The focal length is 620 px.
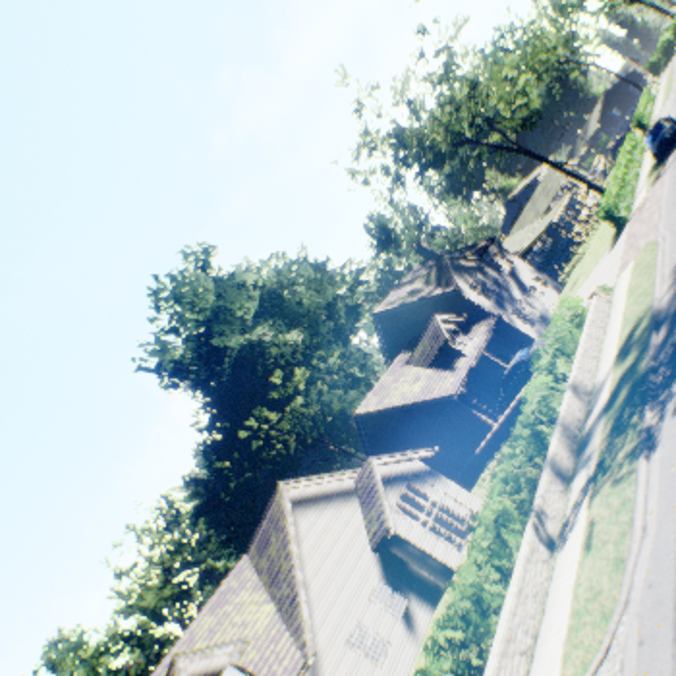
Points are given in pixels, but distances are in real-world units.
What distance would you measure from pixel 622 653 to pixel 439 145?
48.9m

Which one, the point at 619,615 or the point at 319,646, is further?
the point at 319,646

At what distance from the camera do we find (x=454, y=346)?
37.4 metres

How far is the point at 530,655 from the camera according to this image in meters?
11.7

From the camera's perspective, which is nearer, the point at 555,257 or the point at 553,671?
the point at 553,671

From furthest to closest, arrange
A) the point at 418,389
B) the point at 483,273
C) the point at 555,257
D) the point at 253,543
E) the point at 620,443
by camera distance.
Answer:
the point at 555,257, the point at 483,273, the point at 418,389, the point at 253,543, the point at 620,443

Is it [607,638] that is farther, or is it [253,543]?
[253,543]

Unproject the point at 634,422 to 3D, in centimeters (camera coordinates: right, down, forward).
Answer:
(712, 202, 1384)

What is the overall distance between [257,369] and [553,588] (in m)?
52.9

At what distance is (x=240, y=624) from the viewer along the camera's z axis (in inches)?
935

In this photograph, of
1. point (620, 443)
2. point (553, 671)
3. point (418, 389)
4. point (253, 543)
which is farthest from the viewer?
point (418, 389)

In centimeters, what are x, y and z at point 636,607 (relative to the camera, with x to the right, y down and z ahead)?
(476, 430, 905)

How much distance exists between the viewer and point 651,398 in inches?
548

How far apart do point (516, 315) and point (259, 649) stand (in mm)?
29105

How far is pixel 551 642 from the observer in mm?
11140

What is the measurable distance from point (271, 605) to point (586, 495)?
571 inches

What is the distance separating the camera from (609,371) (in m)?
18.8

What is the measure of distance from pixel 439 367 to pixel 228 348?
3240cm

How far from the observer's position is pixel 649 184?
3485 centimetres

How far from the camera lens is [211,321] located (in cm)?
6820

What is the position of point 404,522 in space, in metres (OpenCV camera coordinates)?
(2.81, 7.52, 24.54)

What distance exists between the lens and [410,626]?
22450mm

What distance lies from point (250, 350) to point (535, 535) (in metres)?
52.6
